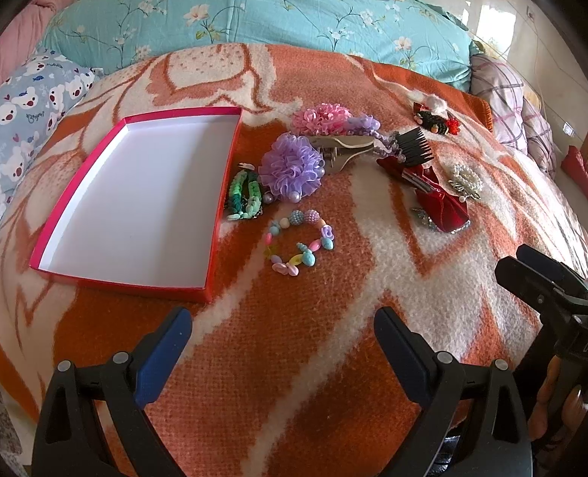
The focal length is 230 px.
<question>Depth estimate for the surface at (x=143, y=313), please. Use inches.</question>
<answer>I'd say 5.7 in.</answer>
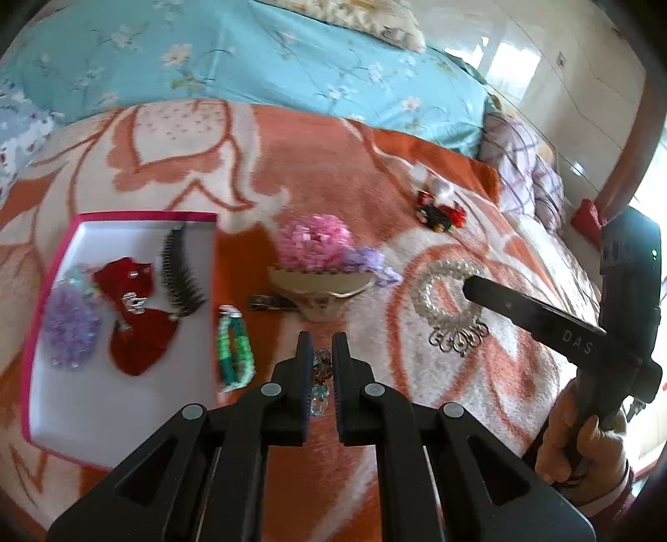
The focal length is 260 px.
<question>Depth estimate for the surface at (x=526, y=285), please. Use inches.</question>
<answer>I'd say 15.2 in.</answer>
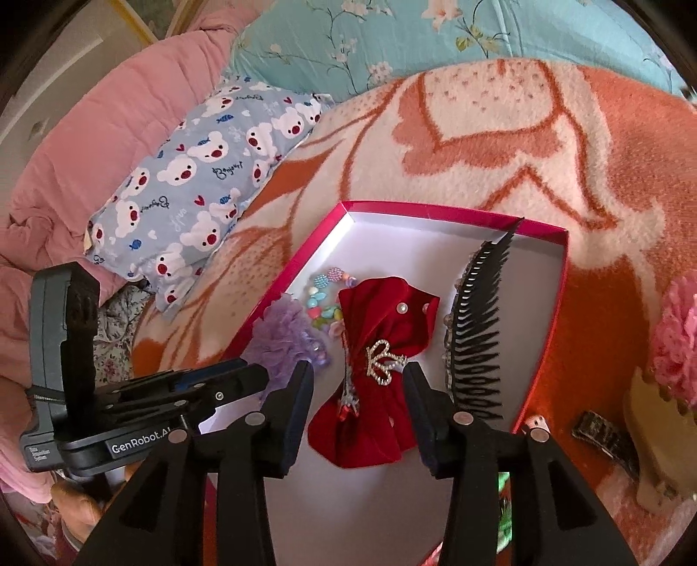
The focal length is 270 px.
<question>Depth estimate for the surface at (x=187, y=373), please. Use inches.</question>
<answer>I'd say 6.3 in.</answer>
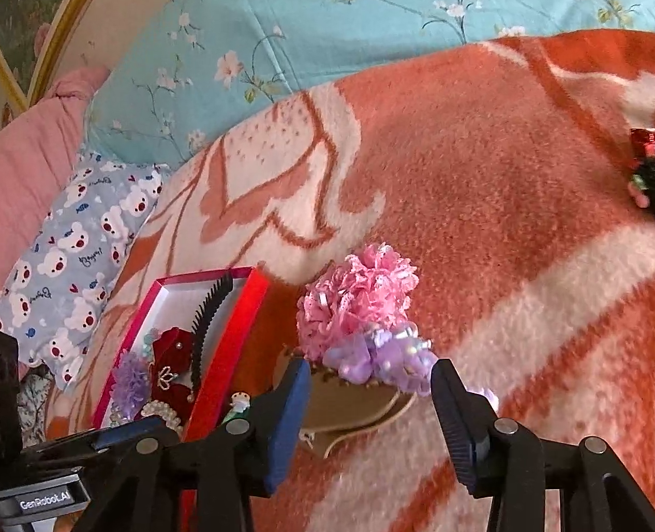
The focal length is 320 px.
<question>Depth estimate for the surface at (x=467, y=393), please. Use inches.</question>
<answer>I'd say 3.4 in.</answer>
